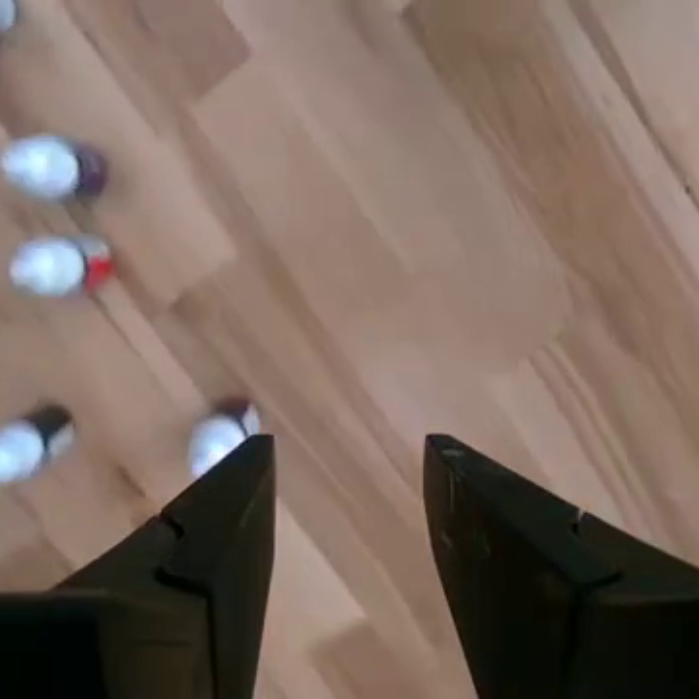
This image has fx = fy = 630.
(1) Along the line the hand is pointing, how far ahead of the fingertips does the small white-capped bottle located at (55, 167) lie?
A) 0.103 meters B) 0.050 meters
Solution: A
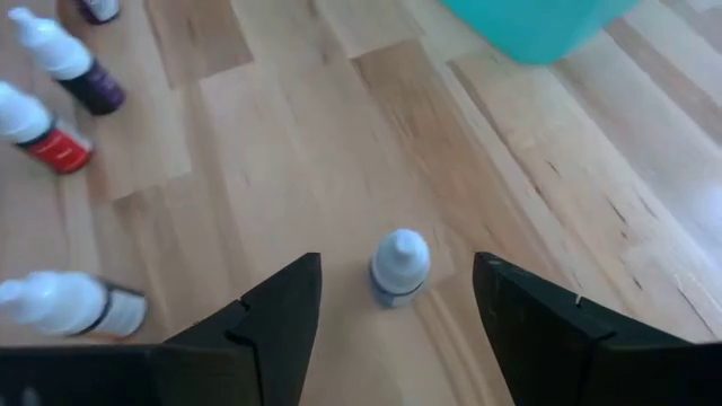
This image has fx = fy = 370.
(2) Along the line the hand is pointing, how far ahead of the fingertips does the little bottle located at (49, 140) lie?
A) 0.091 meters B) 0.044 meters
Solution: B
